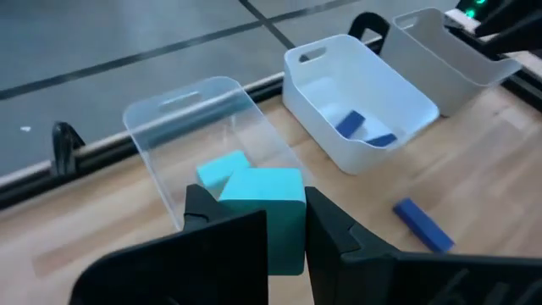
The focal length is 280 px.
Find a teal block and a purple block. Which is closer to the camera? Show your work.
Teal block: at (268, 189), depth ≈ 9.7 cm
Purple block: at (432, 235), depth ≈ 33.4 cm
Compare the depths: 9.7 < 33.4
Closer: teal block
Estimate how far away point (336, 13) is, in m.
2.37
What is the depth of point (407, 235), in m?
0.35
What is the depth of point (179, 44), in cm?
181.8
